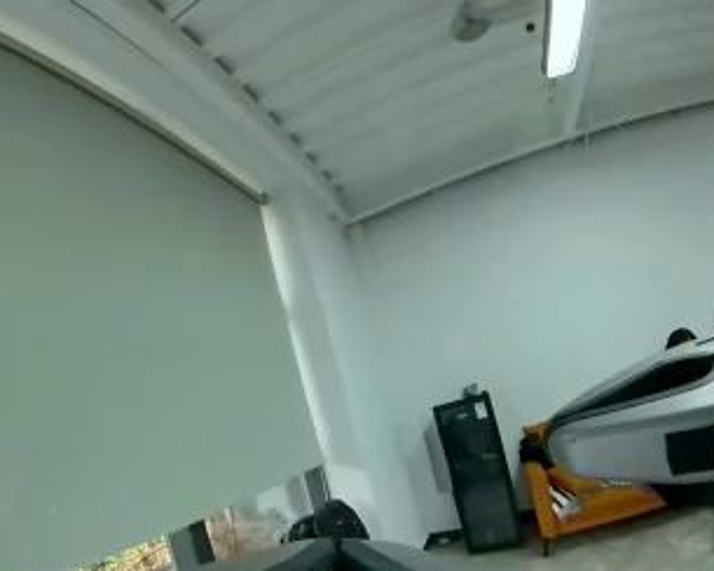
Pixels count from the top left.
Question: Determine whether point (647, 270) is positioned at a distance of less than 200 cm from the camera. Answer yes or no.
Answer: No.

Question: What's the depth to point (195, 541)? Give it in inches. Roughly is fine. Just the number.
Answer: 38

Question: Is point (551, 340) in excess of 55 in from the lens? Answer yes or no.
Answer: Yes.

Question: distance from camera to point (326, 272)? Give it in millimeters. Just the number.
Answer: 2689

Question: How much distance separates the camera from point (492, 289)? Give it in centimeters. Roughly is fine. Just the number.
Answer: 320

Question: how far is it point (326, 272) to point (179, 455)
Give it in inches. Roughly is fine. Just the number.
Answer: 71

